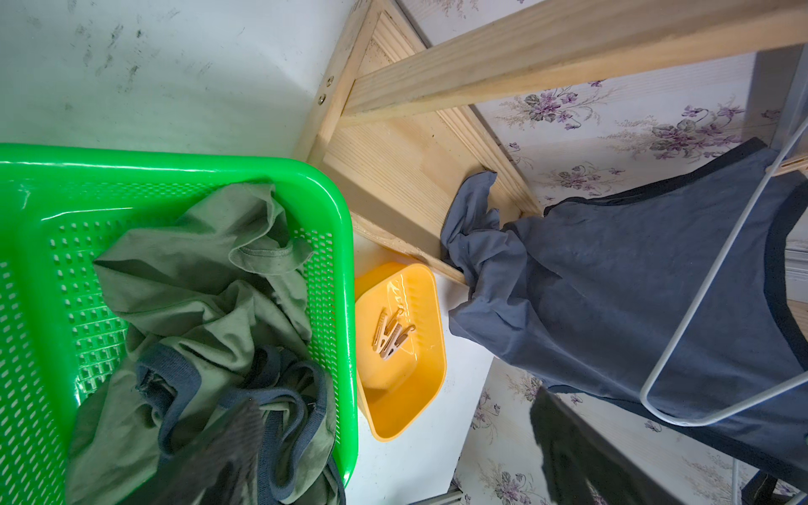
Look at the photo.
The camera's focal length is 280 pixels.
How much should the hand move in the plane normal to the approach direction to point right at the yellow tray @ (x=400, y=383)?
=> The gripper should go 1mm right and 342mm down.
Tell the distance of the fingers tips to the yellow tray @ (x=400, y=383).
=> 449mm in a straight line.
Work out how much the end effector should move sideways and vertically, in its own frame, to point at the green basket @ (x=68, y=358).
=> Move the gripper 275mm left and 94mm down.
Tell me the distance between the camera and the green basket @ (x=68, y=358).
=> 235mm, roughly.
